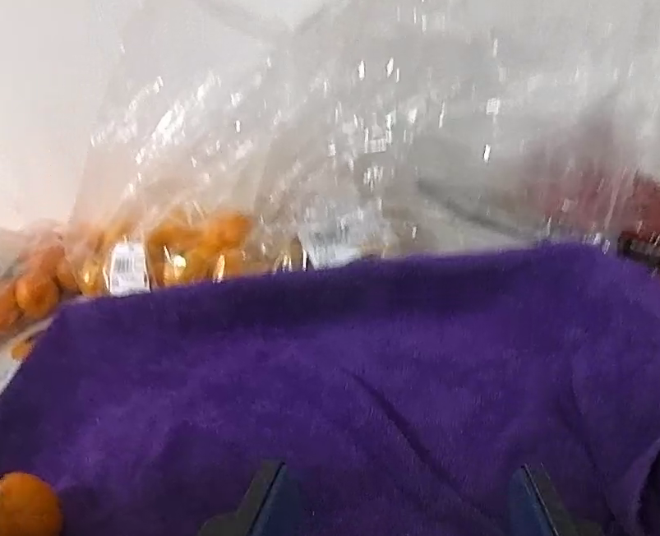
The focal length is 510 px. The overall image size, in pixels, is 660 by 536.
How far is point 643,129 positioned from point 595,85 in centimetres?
14.2

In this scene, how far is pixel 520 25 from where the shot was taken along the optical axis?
171 millimetres

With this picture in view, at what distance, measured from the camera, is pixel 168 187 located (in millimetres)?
346

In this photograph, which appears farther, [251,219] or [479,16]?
[251,219]

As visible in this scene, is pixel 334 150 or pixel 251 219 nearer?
pixel 334 150

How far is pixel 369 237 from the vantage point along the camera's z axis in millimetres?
279

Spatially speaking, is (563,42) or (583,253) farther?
(583,253)

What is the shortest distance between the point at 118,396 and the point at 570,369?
0.24 m

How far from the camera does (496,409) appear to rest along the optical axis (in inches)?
7.83

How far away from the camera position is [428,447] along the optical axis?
0.19m

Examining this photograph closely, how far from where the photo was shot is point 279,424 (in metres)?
0.22

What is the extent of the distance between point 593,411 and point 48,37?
485 mm

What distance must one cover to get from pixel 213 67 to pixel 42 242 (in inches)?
8.89

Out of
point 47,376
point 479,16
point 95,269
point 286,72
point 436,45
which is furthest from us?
point 95,269

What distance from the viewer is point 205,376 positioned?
26.4 centimetres

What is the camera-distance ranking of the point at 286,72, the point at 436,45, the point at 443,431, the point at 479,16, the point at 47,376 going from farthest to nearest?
the point at 286,72 > the point at 47,376 > the point at 436,45 > the point at 443,431 > the point at 479,16

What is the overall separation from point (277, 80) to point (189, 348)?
18.1cm

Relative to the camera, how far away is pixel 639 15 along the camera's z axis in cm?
16.6

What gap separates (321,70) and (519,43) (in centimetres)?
14.6

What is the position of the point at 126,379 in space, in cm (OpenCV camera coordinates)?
(-12.0, 6.0, 27.4)

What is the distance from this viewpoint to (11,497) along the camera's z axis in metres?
0.18

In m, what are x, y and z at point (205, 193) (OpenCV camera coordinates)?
(-0.086, -0.053, 0.343)

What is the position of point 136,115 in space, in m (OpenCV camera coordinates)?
(-0.138, -0.110, 0.331)
